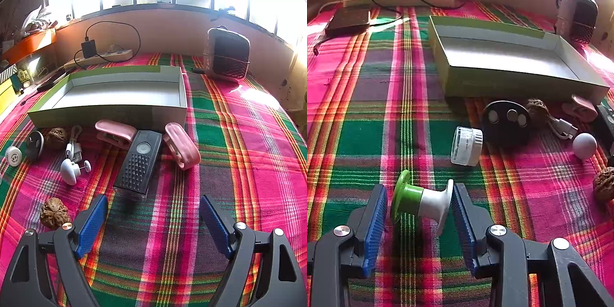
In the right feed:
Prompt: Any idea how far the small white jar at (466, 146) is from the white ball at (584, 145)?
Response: 122mm

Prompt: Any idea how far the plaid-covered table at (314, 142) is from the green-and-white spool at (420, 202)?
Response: 109mm

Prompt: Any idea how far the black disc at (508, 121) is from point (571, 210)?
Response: 93mm

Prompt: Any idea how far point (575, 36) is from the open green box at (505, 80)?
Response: 343mm

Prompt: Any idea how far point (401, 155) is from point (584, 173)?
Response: 171mm

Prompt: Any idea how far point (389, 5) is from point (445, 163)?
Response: 416mm

